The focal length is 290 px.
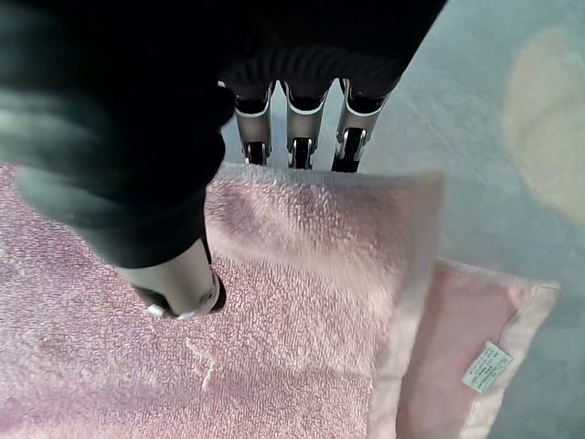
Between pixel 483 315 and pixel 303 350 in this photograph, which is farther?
pixel 483 315

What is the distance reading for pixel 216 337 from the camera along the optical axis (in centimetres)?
15.5

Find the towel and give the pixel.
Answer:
(302,273)

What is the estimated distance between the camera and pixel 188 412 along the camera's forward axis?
160mm

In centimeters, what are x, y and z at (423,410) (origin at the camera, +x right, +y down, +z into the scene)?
(10.3, 12.5, 20.1)

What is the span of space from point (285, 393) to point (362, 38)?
6.60 inches

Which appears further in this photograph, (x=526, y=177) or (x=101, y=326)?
(x=526, y=177)

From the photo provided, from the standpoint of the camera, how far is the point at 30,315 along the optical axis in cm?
14.4

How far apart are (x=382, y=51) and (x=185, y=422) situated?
0.191 m

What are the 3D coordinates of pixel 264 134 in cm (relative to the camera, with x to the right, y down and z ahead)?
(-0.7, -5.1, 15.0)

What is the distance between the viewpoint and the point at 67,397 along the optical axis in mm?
151

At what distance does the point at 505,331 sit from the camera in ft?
0.657

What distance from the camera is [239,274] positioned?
0.153 meters

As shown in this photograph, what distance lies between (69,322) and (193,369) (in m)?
0.067

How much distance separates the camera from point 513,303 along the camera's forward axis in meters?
0.199

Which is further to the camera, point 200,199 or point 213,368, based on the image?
point 213,368

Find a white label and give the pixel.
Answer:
[483, 366]

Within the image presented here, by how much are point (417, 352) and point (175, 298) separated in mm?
180

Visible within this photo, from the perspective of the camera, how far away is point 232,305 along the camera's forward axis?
154mm
